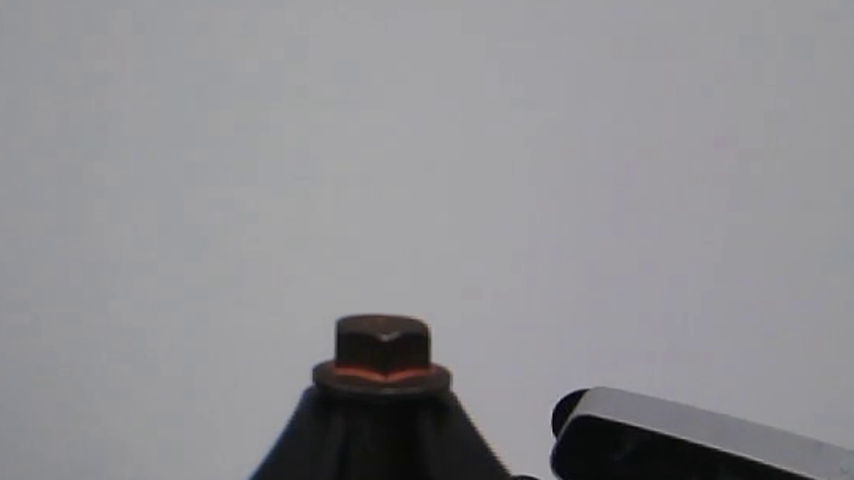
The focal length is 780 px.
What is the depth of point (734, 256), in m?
0.563
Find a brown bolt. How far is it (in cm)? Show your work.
Pixel: (379, 348)
Edge pixels: (337, 348), (430, 348)
Apparent span = 430 - 337 = 93 px
Real span ≈ 1.4 cm
Distance = focal length * real span / apparent span = 780 * 1.4 / 93 = 11.7 cm
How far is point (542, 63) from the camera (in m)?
0.585
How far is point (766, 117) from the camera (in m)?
0.544
